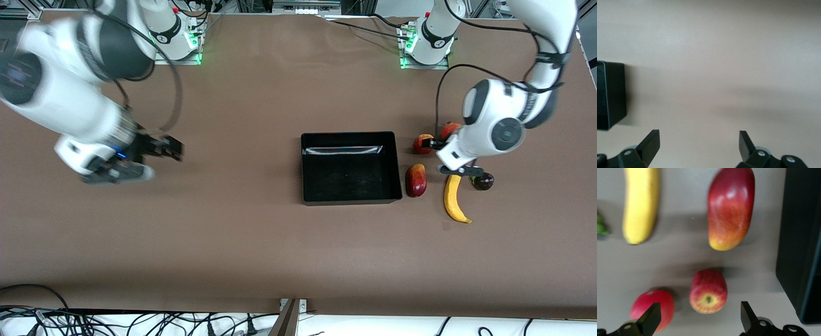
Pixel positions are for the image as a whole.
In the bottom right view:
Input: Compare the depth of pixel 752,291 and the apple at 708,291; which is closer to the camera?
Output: The apple at 708,291
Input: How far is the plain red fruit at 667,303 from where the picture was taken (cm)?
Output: Approx. 25.6 cm
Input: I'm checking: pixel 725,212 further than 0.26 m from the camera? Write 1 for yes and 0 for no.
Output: 0
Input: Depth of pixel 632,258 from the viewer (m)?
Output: Approx. 0.258 m
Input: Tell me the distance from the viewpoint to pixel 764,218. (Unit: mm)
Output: Approx. 227 mm
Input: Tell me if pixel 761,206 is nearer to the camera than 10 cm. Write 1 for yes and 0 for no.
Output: 0
